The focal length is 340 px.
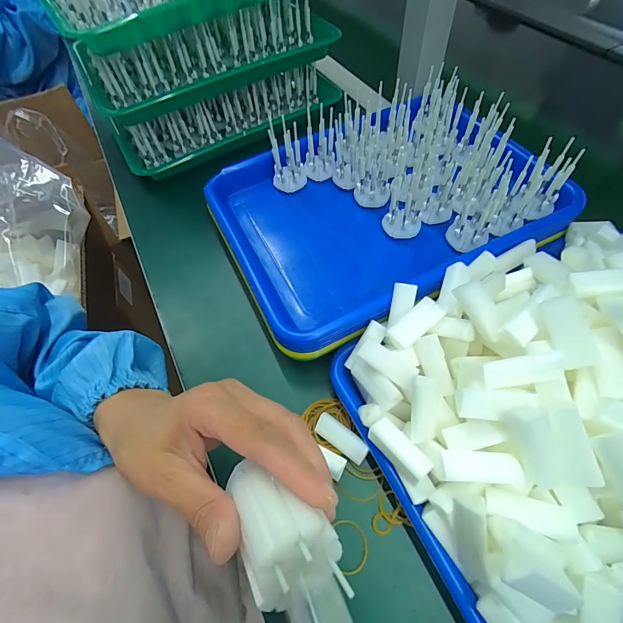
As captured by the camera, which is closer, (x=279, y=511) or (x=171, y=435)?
(x=279, y=511)

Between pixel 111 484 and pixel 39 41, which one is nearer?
pixel 111 484

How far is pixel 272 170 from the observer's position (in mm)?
410

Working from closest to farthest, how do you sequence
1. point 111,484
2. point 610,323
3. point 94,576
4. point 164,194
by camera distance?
point 94,576, point 111,484, point 610,323, point 164,194

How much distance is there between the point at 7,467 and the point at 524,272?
358mm

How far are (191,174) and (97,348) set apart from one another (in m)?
0.33

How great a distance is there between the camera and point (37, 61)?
0.83m

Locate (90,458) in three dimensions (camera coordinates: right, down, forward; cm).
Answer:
(-12.9, 8.5, 20.0)

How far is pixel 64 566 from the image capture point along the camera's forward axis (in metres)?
0.16

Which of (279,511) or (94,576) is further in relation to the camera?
(94,576)

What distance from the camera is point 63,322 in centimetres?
32.2

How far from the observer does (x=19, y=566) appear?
15.3 cm

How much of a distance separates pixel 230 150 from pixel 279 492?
1.556 ft

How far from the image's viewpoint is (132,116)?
1.392ft

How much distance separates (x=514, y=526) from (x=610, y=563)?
7.4 cm

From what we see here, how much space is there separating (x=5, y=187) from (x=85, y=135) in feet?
1.66

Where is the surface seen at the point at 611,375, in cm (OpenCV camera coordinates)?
(18.5, 4.0, 21.2)

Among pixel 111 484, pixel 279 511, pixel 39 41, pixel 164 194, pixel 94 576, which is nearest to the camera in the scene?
pixel 279 511

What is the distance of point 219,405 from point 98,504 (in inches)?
3.59

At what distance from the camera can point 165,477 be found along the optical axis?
17.6cm

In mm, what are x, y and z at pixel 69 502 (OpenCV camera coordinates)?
(-127, 100, 180)

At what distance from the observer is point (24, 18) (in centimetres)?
77.9

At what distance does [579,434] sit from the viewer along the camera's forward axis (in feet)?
0.68
